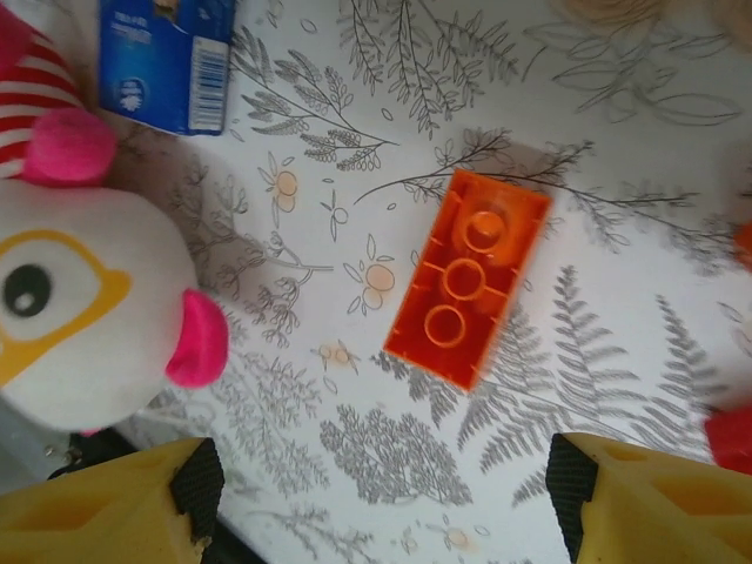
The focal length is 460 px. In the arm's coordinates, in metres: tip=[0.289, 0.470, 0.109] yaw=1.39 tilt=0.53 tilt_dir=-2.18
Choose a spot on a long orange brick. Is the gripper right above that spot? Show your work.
Long orange brick: at (468, 277)
Spot straight below the gripper: (468, 360)
Offset right in the image: about -0.004 m
Offset up in the image: about 0.024 m
Image right, in the arm's axes = (cos(yaw), sin(yaw)) = (cos(1.39), sin(1.39)) = (0.180, 0.984)
Image up, in the arm's axes = (-sin(yaw), cos(yaw)) = (-0.984, 0.180)
Move = offset right * image right + offset up * image up = -0.004 * (0.180, 0.984) + 0.024 * (-0.984, 0.180) = (-0.024, 0.000) m
Target = tip + move = (0.289, 0.470) + (-0.024, 0.000) = (0.265, 0.470) m
Distance to move = sqrt((-0.024)^2 + 0.000^2) = 0.024 m
Lined up (within 0.02 m)? 0.024 >= 0.02, so no
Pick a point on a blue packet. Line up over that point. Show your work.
Blue packet: at (165, 59)
Spot straight below the gripper: (468, 360)
Offset right in the image: about -0.125 m
Offset up in the image: about 0.101 m
Image right, in the arm's axes = (cos(yaw), sin(yaw)) = (cos(1.39), sin(1.39)) = (0.180, 0.984)
Image up, in the arm's axes = (-sin(yaw), cos(yaw)) = (-0.984, 0.180)
Move = offset right * image right + offset up * image up = -0.125 * (0.180, 0.984) + 0.101 * (-0.984, 0.180) = (-0.122, -0.105) m
Target = tip + move = (0.289, 0.470) + (-0.122, -0.105) = (0.167, 0.365) m
Distance to move = sqrt((-0.122)^2 + (-0.105)^2) = 0.161 m
Lined up before the move (within 0.02 m)? 0.161 >= 0.02, so no
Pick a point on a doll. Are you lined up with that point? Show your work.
Doll: at (81, 306)
Spot straight below the gripper: (468, 360)
Offset right in the image: about -0.141 m
Offset up in the image: about 0.010 m
Image right, in the arm's axes = (cos(yaw), sin(yaw)) = (cos(1.39), sin(1.39)) = (0.180, 0.984)
Image up, in the arm's axes = (-sin(yaw), cos(yaw)) = (-0.984, 0.180)
Move = offset right * image right + offset up * image up = -0.141 * (0.180, 0.984) + 0.010 * (-0.984, 0.180) = (-0.035, -0.137) m
Target = tip + move = (0.289, 0.470) + (-0.035, -0.137) = (0.254, 0.333) m
Distance to move = sqrt((-0.035)^2 + (-0.137)^2) = 0.141 m
Lined up (within 0.02 m)? 0.141 >= 0.02, so no
